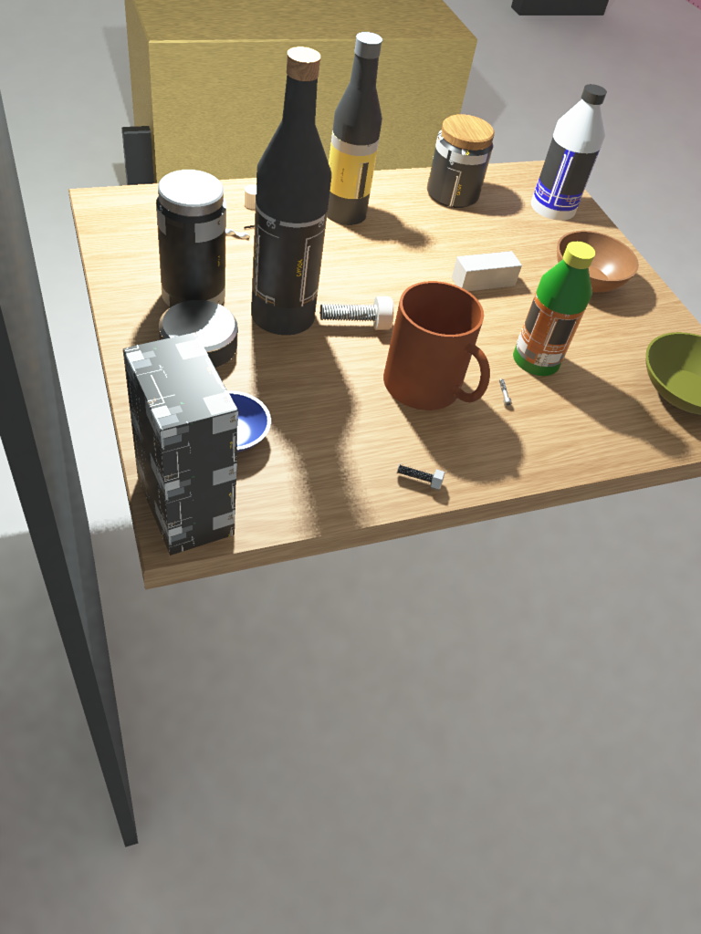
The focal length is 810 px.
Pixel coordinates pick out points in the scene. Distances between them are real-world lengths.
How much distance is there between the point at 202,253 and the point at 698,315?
1.878 m

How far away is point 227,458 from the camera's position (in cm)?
66.4

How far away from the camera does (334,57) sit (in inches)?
81.61

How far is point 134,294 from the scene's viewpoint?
95.2 centimetres

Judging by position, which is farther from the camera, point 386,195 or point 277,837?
point 277,837

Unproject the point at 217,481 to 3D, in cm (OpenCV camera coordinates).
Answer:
(-11.1, 1.2, 68.1)

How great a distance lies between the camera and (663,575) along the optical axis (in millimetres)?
1723

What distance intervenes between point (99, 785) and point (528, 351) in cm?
96.4

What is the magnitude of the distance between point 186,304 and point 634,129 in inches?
106.27

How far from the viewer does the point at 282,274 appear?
2.866ft

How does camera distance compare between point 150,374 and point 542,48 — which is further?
point 542,48

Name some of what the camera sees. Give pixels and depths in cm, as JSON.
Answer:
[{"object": "mug", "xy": [433, 357], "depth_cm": 83.1}, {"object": "cap", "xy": [250, 196], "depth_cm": 107.8}]

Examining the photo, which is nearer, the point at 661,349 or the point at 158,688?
the point at 661,349

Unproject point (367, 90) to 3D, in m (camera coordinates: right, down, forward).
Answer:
(0.020, -0.451, 0.972)

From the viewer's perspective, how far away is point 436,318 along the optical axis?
0.901m

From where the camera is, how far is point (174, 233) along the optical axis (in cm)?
85.5

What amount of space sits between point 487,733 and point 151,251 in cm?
99.4

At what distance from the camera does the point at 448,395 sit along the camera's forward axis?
0.883m
